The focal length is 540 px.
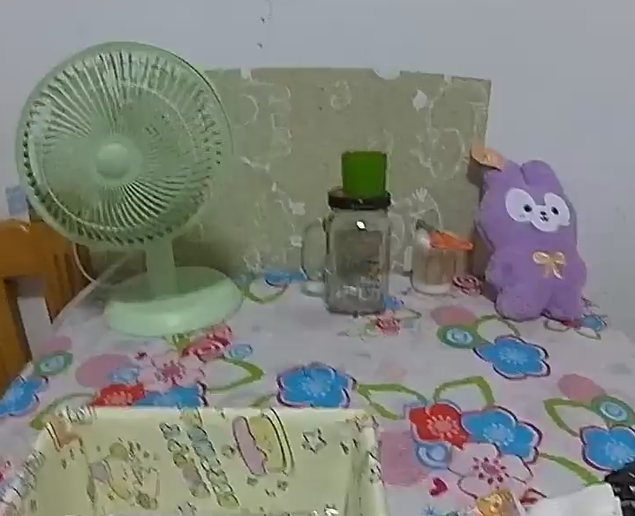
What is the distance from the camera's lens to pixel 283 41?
0.667m

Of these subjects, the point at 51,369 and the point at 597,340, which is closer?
the point at 51,369

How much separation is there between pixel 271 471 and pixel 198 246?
493 mm

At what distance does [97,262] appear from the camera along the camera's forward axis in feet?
2.490

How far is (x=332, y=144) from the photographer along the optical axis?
0.715m

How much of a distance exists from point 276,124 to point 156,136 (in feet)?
0.818

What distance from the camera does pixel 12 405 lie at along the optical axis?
46.3 cm

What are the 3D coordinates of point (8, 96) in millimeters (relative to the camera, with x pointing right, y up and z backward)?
(-433, 251, -666)

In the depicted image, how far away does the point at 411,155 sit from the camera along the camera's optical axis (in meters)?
0.722

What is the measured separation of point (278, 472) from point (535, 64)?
633 mm

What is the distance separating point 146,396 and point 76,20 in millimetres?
514

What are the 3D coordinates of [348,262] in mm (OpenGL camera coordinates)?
(35, -5, -620)

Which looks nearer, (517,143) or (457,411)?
(457,411)

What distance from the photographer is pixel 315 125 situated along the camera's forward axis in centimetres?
70.6

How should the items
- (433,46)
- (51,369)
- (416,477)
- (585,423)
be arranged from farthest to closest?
(433,46) → (51,369) → (585,423) → (416,477)

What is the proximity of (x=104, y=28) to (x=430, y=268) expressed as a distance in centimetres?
53.9

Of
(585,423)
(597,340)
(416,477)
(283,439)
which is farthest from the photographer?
(597,340)

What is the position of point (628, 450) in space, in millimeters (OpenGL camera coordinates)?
(275, -156, -399)

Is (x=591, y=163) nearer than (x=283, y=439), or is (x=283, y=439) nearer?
(x=283, y=439)

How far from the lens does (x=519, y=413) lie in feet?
1.485

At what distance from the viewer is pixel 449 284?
0.705m

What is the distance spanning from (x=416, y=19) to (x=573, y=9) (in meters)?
0.226

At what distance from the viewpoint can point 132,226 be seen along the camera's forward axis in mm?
521
